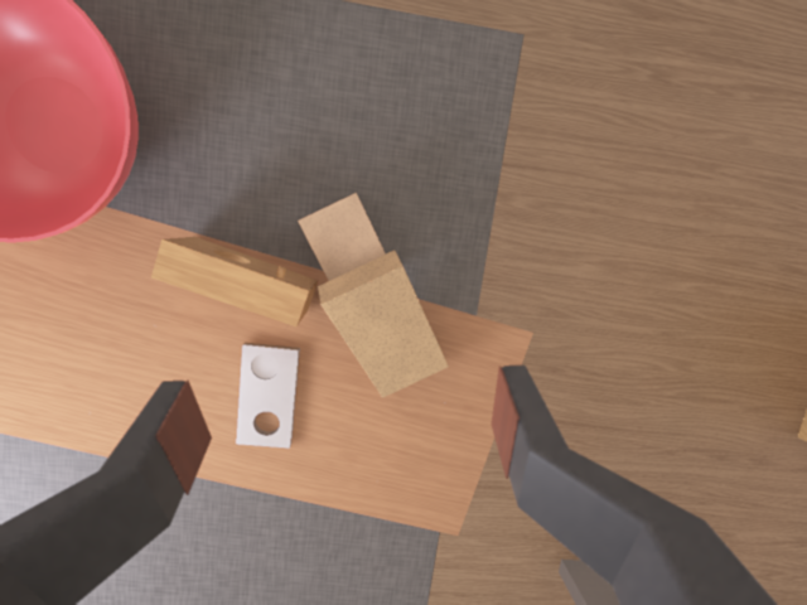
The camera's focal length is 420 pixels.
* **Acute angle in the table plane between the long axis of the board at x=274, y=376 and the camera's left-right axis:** 83 degrees
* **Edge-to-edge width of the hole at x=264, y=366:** 2.7 cm
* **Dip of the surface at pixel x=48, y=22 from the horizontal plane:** 51 degrees
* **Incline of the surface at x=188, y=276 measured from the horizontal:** 0 degrees
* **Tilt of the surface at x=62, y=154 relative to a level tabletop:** 0 degrees
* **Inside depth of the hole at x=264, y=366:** 0.3 cm
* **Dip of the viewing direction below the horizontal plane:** 78 degrees
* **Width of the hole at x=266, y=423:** 2.7 cm
